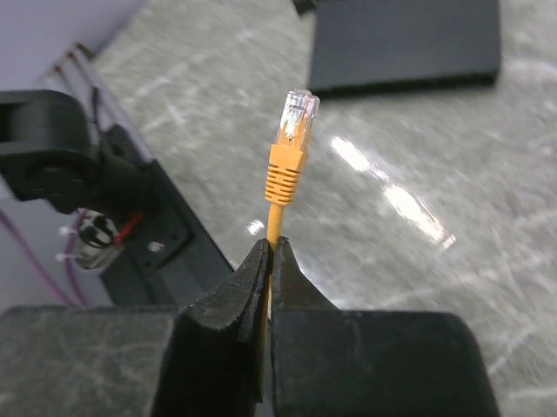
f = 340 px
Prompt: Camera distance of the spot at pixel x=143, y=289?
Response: 34.6 cm.

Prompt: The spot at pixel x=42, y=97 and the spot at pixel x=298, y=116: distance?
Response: 25.5 cm.

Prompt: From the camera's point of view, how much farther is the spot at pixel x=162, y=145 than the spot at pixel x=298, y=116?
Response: 27.2 cm.

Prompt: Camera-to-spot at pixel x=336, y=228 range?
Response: 29.8 cm.

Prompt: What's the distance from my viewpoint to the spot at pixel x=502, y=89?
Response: 28.0 cm.

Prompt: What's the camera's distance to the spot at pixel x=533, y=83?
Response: 27.2 cm.

